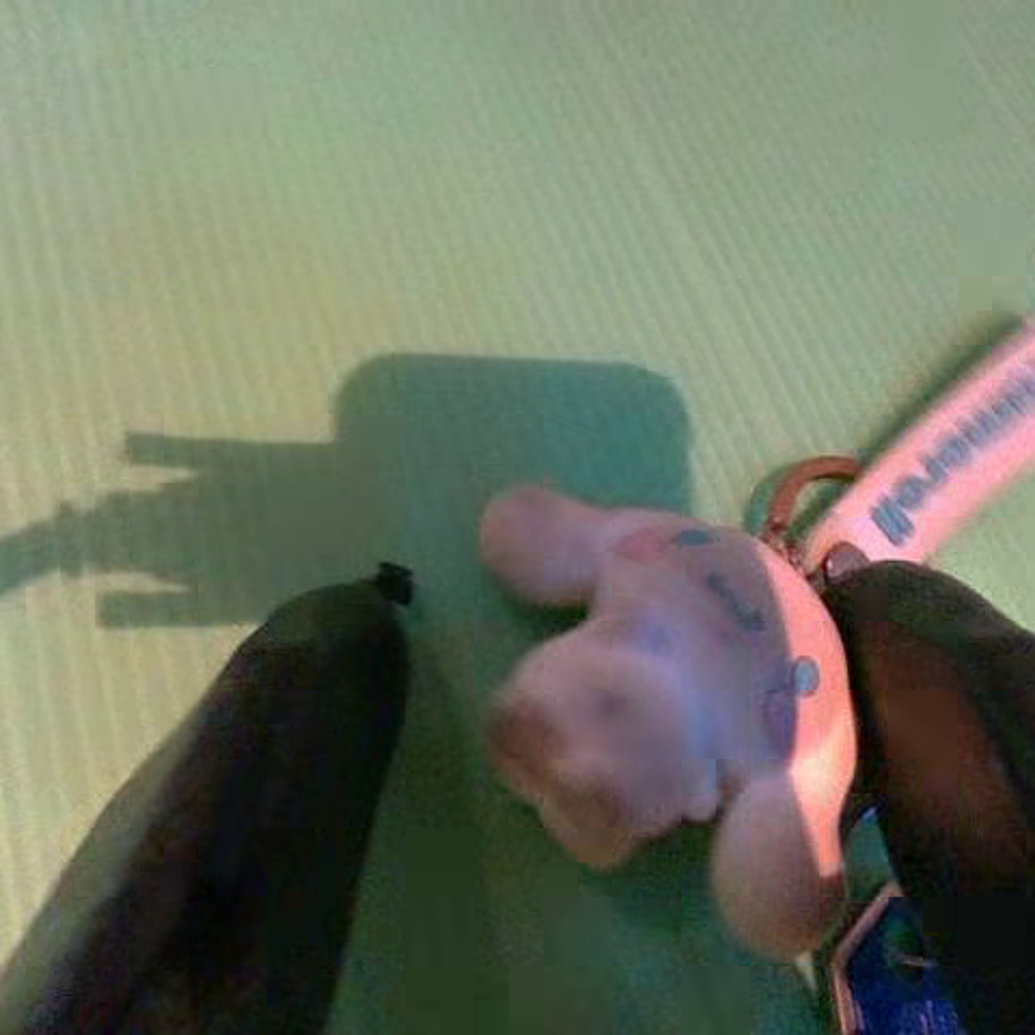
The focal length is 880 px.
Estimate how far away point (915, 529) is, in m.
0.117
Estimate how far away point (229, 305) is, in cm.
12.0
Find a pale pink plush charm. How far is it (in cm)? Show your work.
Position in the image: (695, 706)
Opposite edges: (492, 722), (852, 722)
Apparent size = 852 - 492 = 360 px
True size ≈ 3.6 cm
Depth = focal length · true size / apparent size = 880 · 3.6 / 360 = 8.8 cm
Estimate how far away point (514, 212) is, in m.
0.137
